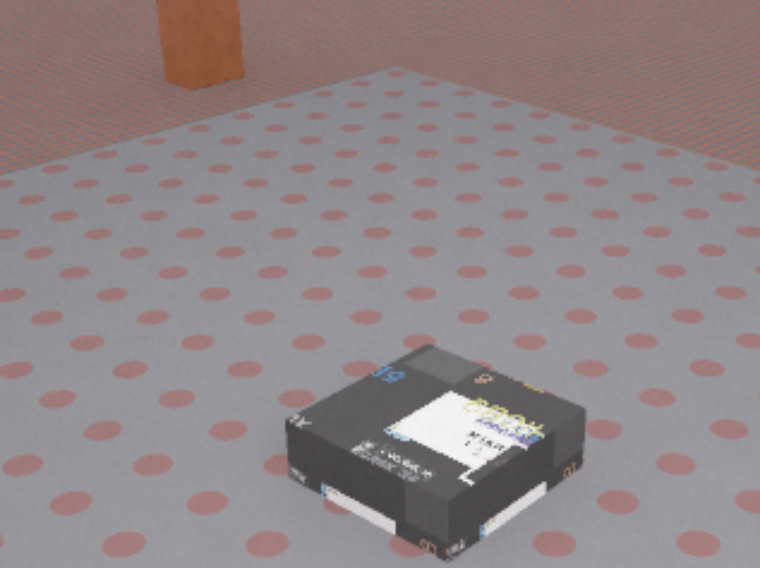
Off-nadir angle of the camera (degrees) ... 65
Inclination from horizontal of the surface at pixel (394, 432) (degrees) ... 0
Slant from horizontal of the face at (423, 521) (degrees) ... 90
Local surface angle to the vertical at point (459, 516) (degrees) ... 0
